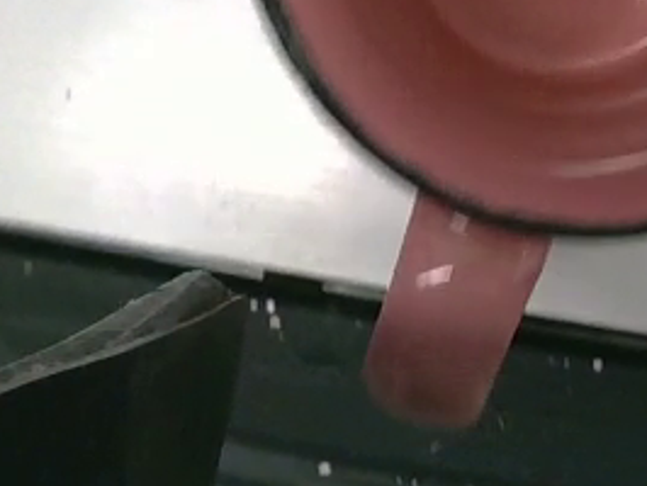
At what distance from the camera does the spot at <514, 219> appear? I need it in centimeters. Tell me briefly.
11.7 cm, roughly.
Estimate the camera's range to the spot at <570, 331>. I need it in centimeters. Answer in a sentence.
The camera is 24.5 cm from the spot at <570, 331>.
Between the spot at <514, 219> and the spot at <147, 149>, how far is it? I need it in centimeters. Answer in a sentence.
They're about 15.2 cm apart.
How much depth separates the spot at <475, 351> from the spot at <570, 351>? I need it in centimeters. Tell me briefly.
Approximately 11.6 cm.
